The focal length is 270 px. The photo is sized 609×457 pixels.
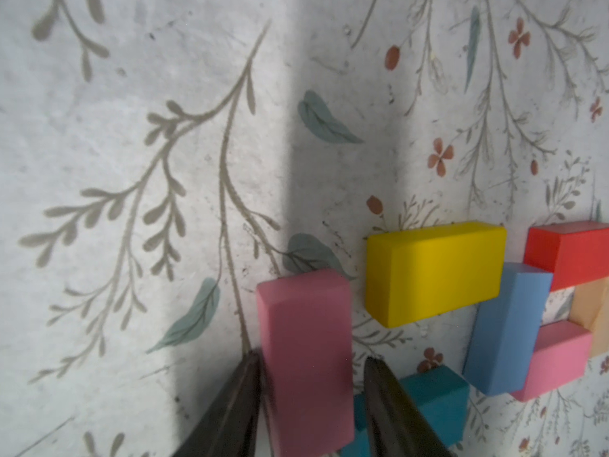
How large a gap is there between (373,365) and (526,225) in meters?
0.117

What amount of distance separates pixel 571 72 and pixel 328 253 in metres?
0.153

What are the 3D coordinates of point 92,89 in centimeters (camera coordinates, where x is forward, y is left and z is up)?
(6.7, 5.1, 3.2)

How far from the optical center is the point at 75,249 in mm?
73

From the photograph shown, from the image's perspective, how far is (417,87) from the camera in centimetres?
9.9

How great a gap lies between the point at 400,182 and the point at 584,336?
0.519 feet

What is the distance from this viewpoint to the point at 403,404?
0.071 metres

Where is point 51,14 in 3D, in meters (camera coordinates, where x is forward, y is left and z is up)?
(0.062, 0.057, 0.045)

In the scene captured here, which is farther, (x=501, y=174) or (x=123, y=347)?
(x=501, y=174)

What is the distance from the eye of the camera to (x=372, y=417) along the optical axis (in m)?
0.088

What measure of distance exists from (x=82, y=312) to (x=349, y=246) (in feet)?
0.271

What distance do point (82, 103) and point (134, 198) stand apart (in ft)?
0.077

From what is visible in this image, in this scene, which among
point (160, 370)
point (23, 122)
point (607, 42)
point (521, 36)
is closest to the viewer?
point (23, 122)

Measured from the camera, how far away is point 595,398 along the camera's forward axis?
21.7 cm

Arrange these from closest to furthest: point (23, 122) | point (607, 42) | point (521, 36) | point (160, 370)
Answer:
point (23, 122), point (160, 370), point (521, 36), point (607, 42)

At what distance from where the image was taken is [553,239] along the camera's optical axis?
13.0 cm

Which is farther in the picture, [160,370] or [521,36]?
[521,36]

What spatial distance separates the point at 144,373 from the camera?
8.5 centimetres

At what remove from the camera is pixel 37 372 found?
0.248ft

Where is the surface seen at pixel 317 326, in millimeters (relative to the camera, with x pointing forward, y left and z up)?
(86, -4, -28)

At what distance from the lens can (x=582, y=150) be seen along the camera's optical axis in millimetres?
145

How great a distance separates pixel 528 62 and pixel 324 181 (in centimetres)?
11.2

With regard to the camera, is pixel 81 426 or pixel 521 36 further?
pixel 521 36
